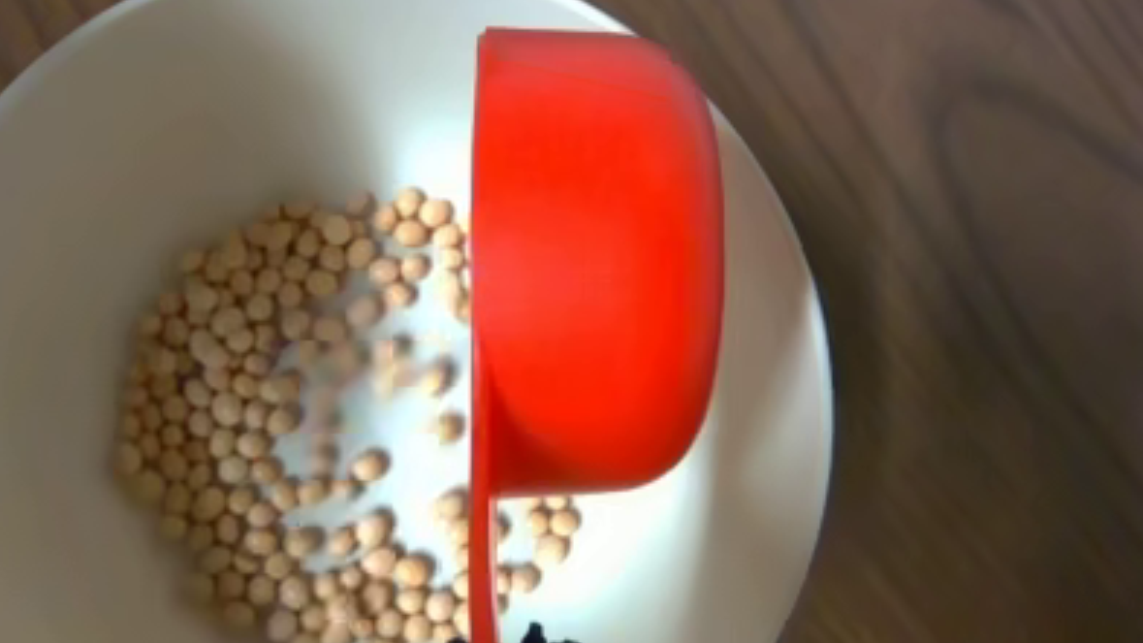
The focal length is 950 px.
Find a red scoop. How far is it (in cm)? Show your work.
Pixel: (597, 196)
Edge pixels: (476, 383), (712, 385)
Size in pixels = sqrt((712 - 476)^2 + (385 - 383)^2) = 236 px
Physical size: about 2.6 cm
Depth = focal length * physical size / size in pixels = 950 * 2.6 / 236 = 10.5 cm
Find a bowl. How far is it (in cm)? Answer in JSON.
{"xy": [263, 82], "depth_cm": 19.2}
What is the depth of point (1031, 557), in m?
0.279
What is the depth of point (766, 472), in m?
0.175
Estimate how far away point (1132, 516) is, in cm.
28.4
